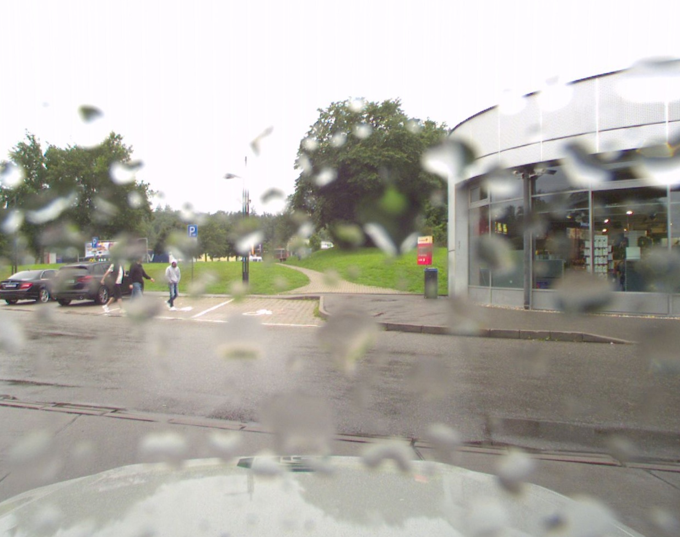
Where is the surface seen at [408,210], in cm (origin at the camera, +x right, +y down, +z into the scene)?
(500, -449, 4227)

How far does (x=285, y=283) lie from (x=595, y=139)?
14.8 metres

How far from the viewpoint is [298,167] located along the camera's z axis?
46.0m

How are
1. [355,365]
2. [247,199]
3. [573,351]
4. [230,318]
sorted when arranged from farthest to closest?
[247,199]
[230,318]
[573,351]
[355,365]

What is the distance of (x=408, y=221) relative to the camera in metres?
41.9

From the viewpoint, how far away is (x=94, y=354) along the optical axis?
834cm

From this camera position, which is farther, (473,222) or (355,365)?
(473,222)

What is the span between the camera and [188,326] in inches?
490

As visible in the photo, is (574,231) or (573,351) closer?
(573,351)

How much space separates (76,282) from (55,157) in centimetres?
3502

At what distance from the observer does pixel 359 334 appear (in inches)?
428

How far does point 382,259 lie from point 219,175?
13029 mm

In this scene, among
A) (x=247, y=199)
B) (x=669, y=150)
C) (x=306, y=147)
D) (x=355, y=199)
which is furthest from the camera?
(x=355, y=199)

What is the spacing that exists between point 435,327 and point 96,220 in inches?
1774

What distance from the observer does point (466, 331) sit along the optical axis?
10593 millimetres

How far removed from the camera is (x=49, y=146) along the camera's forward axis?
46163 mm

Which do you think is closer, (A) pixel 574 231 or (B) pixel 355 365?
(B) pixel 355 365

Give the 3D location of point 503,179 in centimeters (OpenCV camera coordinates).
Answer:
(471, -260, 1649)

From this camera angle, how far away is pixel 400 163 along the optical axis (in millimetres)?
41414

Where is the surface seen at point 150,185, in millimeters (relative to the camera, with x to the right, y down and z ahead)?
(-19733, -8436, 52923)

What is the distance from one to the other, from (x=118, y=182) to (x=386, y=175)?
25.7 m

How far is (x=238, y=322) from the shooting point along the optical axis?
13.6 m

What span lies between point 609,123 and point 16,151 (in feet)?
185
